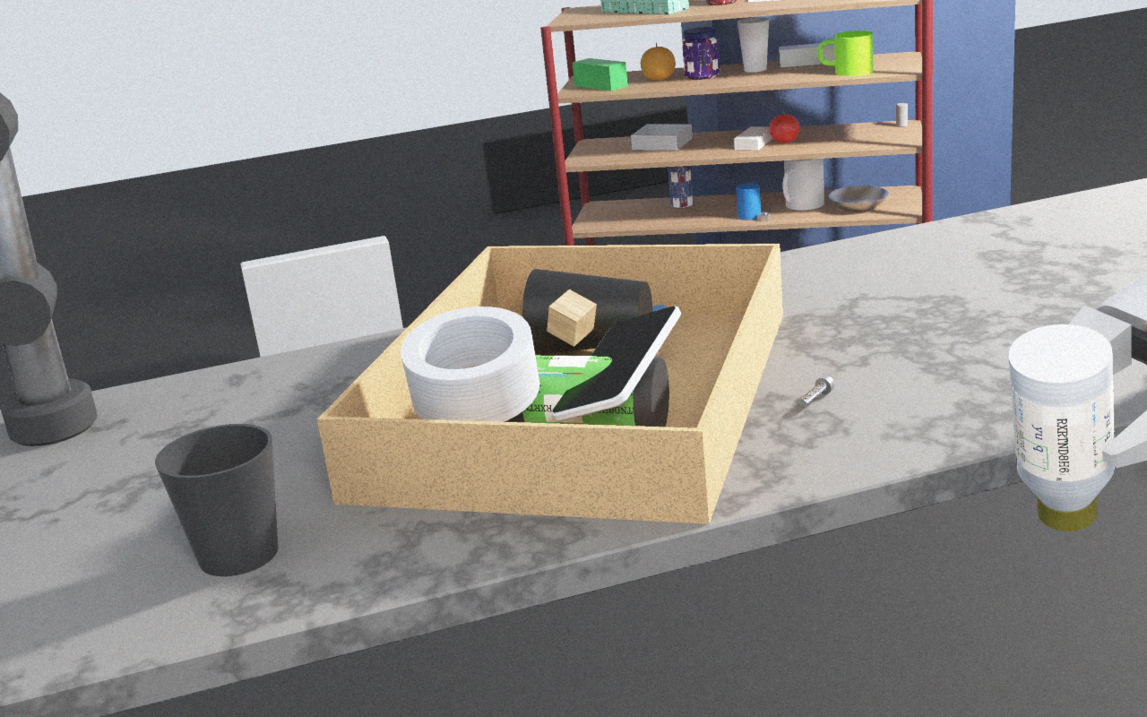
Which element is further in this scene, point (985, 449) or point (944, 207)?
point (944, 207)

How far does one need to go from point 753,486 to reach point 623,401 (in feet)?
0.384

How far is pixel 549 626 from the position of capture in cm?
213.3

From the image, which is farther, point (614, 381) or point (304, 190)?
point (304, 190)

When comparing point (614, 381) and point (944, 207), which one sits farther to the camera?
point (944, 207)

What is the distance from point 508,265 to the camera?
136.4cm

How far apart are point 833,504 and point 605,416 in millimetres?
198

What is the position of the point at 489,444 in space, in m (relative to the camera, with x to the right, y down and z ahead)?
(-0.062, 0.063, 0.984)

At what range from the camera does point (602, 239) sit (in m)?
3.924

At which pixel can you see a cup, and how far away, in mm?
(224, 500), 929 mm

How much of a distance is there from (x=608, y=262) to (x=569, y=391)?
0.293 meters

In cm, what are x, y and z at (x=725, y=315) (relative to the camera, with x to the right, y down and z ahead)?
(15.1, -4.3, 131.9)

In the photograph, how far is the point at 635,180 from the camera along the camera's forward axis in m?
4.376

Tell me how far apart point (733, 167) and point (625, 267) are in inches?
73.24

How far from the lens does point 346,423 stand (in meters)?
1.012

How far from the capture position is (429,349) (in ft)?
3.514

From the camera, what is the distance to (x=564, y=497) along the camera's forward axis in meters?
0.985

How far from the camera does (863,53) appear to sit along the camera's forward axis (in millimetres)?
2743
